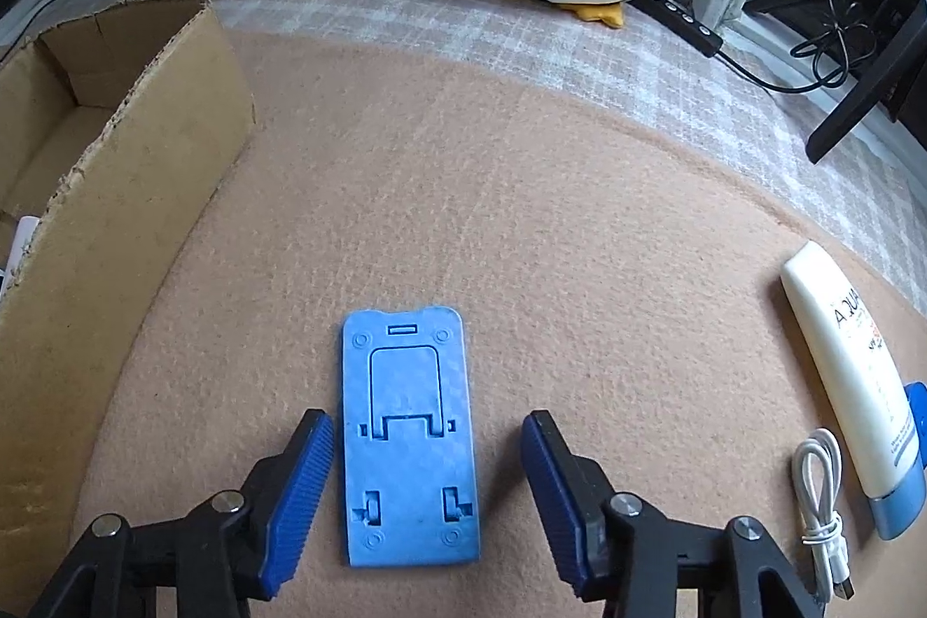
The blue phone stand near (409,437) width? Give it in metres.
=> 0.04 m
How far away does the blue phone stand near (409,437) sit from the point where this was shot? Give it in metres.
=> 0.12 m
